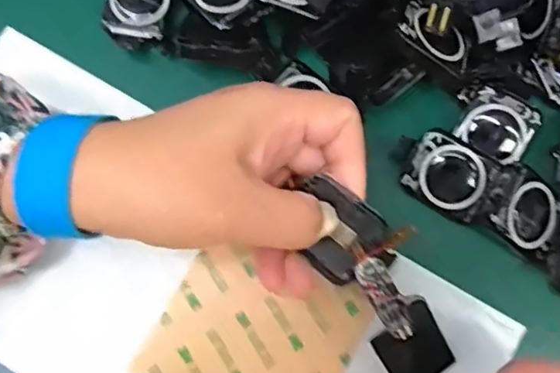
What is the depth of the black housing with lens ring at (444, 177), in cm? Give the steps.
Endpoints: (404, 152), (488, 203)
Physical span ≈ 4.5 cm
Apparent span = sqrt((488 - 404)^2 + (203 - 152)^2) = 98 px
Focal length ≈ 590 px
Depth = focal length * physical span / apparent span = 590 * 4.5 / 98 = 27.1 cm
